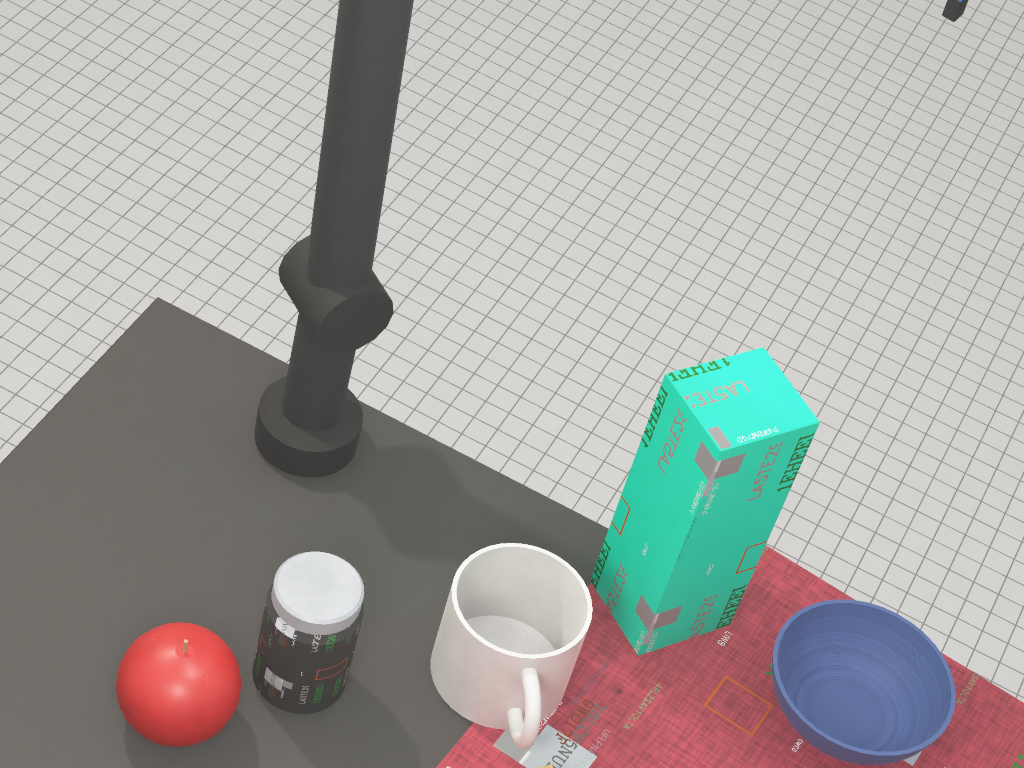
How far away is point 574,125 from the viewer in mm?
3004

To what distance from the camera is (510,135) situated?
2.965 m

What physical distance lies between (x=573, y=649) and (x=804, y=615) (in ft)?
0.599

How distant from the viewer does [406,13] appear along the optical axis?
131.0 centimetres

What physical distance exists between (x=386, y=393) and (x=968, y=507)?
2.262ft

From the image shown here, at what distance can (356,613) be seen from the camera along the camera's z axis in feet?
4.576

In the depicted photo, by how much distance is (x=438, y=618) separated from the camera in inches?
59.98

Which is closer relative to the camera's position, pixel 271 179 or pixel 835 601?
pixel 835 601

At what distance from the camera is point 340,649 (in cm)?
140.5

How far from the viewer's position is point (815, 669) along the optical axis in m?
1.546

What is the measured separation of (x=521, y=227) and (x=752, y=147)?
383 millimetres

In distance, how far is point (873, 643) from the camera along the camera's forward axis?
1.551 metres

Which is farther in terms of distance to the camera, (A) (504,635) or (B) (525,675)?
(A) (504,635)

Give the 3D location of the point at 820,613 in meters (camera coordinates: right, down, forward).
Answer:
(0.206, 0.153, 1.537)

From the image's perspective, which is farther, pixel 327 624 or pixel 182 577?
pixel 182 577

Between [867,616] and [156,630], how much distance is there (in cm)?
47.8

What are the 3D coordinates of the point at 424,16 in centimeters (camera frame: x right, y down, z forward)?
(-11.8, -49.4, 309.6)
